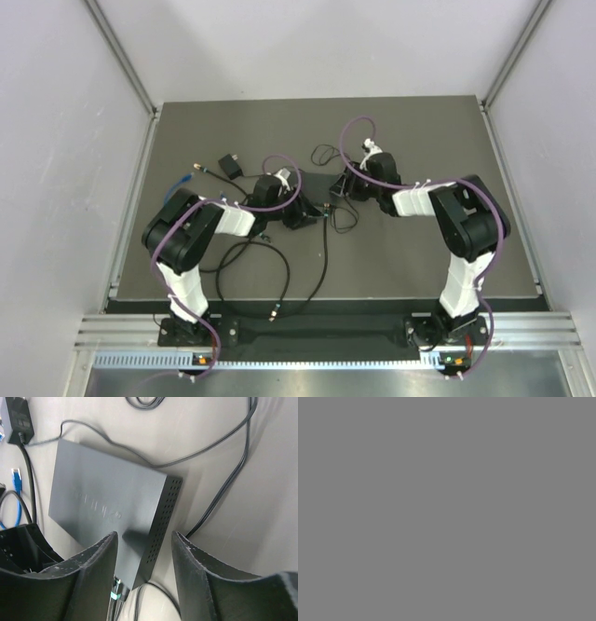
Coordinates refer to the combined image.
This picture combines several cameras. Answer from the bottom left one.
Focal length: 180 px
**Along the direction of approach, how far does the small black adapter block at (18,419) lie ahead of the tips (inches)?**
8.9 in.

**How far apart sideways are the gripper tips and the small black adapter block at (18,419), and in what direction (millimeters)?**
211 mm left.

